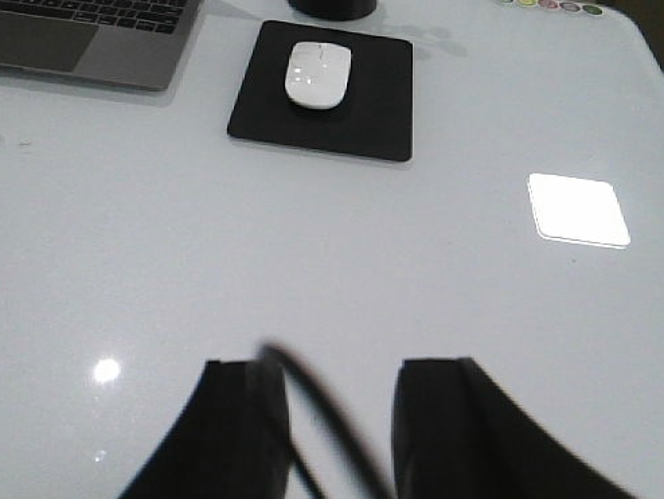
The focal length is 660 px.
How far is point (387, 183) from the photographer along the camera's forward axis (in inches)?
21.75

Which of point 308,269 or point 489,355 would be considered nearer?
point 489,355

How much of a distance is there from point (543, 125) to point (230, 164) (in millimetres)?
305

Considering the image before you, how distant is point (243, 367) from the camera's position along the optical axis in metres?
0.103

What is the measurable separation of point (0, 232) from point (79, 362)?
0.428 ft

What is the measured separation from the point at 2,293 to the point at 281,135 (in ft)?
0.846

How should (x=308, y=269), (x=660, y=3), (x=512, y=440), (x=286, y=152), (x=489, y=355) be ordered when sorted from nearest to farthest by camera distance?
1. (x=512, y=440)
2. (x=489, y=355)
3. (x=308, y=269)
4. (x=286, y=152)
5. (x=660, y=3)

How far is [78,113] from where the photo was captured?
0.567m

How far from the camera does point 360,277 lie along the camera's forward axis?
47.9cm

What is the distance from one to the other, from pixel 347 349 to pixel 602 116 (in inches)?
15.46

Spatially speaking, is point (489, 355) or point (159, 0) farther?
point (159, 0)

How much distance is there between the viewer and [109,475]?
1.191 ft

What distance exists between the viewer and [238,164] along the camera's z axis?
0.548 metres

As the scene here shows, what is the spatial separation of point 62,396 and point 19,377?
0.030 metres

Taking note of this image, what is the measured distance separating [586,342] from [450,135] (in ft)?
0.766

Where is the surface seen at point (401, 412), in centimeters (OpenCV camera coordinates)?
(1.0, 2.5, 10.1)

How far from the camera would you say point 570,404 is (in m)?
0.428

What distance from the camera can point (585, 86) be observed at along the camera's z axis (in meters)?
0.693

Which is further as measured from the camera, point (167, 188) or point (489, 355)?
point (167, 188)

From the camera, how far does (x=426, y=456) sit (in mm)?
89

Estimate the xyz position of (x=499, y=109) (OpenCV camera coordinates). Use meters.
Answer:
(0.163, -0.137, 0.646)

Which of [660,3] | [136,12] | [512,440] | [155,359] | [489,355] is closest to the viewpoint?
[512,440]

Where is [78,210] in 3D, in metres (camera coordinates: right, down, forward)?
(-0.189, -0.029, 0.492)
